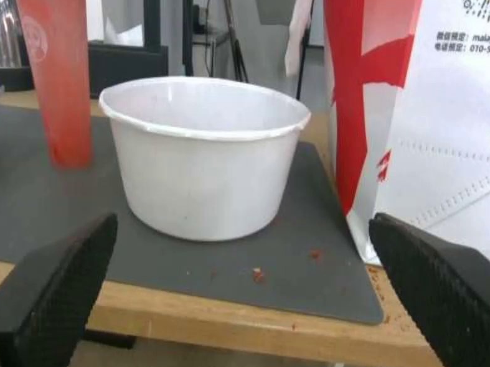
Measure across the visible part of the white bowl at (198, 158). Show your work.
Physical size ≈ 17.4 cm
Endpoints: (118, 155), (290, 163)
Size in pixels = √((290 - 118)² + (163 - 155)²) = 172 px
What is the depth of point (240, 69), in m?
2.65
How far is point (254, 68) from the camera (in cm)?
302.3
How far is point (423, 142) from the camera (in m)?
0.27
